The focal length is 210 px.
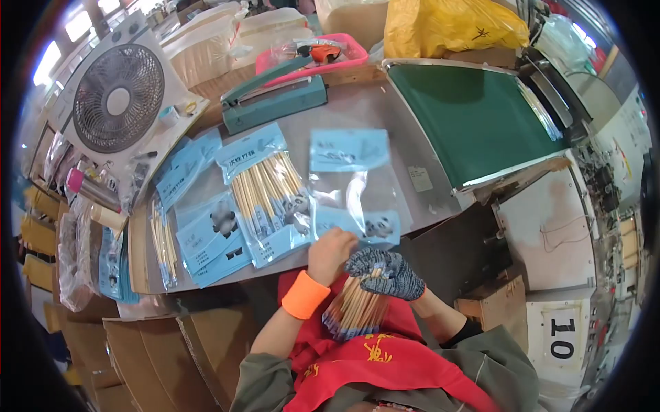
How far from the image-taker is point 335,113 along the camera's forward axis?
1.838 ft

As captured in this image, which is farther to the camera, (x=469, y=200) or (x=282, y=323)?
(x=469, y=200)

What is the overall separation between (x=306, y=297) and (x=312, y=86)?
20.29 inches

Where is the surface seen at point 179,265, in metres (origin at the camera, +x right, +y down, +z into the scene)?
(-0.400, 0.163, 0.413)

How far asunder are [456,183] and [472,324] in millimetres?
295

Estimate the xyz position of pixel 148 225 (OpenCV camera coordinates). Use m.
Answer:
(-0.559, 0.071, 0.439)

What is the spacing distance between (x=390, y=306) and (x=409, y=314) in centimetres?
5.5

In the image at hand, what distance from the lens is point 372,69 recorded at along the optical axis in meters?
0.58

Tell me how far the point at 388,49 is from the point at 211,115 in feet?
2.08

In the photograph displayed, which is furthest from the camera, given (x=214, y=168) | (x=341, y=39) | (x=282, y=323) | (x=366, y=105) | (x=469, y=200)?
(x=341, y=39)

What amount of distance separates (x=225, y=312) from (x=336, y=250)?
0.54 m

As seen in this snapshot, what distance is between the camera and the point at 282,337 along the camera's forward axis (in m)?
0.30

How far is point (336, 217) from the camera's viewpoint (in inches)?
18.10

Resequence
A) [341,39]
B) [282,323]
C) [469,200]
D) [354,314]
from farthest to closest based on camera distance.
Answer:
[341,39], [469,200], [354,314], [282,323]

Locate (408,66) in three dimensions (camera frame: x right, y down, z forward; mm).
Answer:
(204, -382, 487)

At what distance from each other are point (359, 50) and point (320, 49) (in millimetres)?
127

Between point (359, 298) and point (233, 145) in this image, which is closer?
point (359, 298)

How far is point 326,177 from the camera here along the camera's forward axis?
484 mm

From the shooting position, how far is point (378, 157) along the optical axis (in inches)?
19.92

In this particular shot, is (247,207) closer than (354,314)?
No

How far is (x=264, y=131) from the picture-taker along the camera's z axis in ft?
1.76

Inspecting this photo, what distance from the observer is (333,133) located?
528 millimetres

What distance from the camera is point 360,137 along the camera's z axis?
0.52 metres
